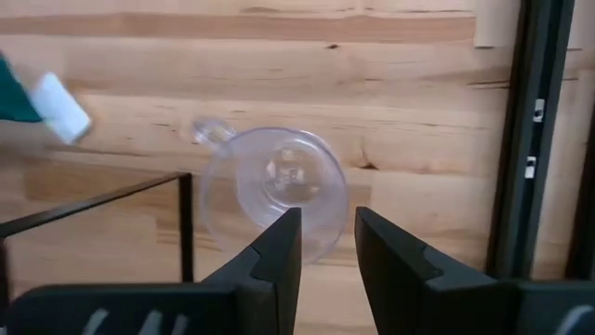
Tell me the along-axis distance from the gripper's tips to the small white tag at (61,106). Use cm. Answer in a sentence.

The approach-axis offset between the TCP and the small white tag at (61,106) is 14.2 cm.

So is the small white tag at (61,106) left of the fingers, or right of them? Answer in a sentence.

Horizontally, the small white tag at (61,106) is offset from the gripper to the left.

